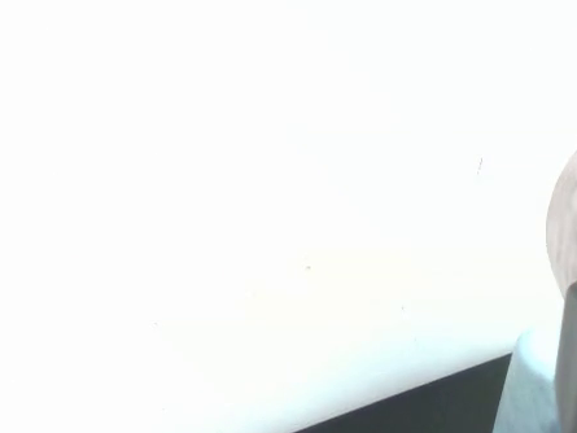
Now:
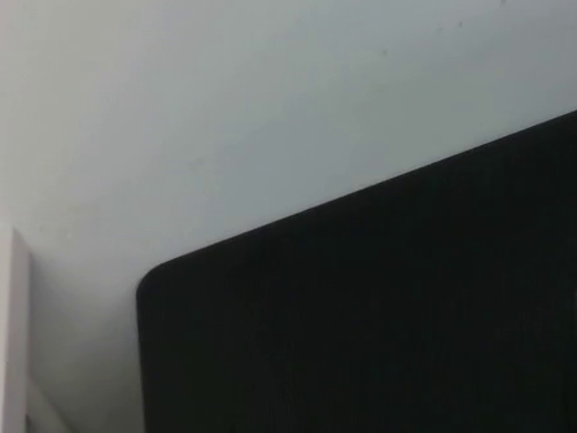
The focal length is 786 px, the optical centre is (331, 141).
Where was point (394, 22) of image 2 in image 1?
[176, 299]
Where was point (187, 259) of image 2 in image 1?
out of view
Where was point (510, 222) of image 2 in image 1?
out of view
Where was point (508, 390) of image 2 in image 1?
out of view
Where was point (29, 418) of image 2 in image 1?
out of view
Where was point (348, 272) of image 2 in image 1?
out of view
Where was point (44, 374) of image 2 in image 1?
out of view
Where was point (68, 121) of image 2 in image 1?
out of view
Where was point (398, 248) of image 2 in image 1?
out of view
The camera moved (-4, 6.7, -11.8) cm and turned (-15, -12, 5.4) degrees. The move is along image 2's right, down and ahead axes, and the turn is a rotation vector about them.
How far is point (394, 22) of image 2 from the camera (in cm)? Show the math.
Same point in image 1: (176, 299)
Lens distortion: small
Corrected for the turn = (176, 299) rotated by (15, 12, -5.4) degrees = (350, 95)
Shift in y = 95 - 22 = 73 px
Pixels from centre = 95 - 141 = -46 px
Depth = (focal length × move down - pixels from centre × move ahead) / shift = (786 × 6.7 - (-46) × (-11.8)) / 73 = (5266.2 - 542.8) / 73 = 4723.4 / 73 = 64.7 cm
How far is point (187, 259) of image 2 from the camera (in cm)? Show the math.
Same point in image 1: out of view, so can't triangulate
Estimated depth ≈ 72.0 cm
